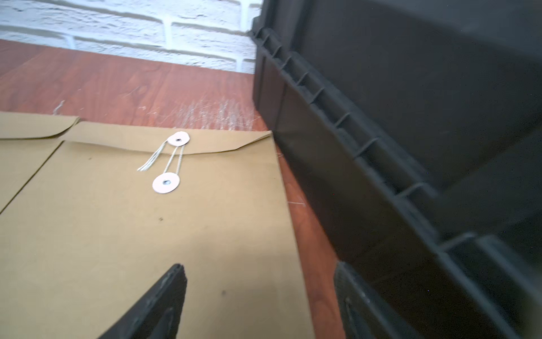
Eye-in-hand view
Q: How far am I from the black toolbox at (410, 117), measured at the fingertips? Measure in centimeters. Number only.
A: 10.8
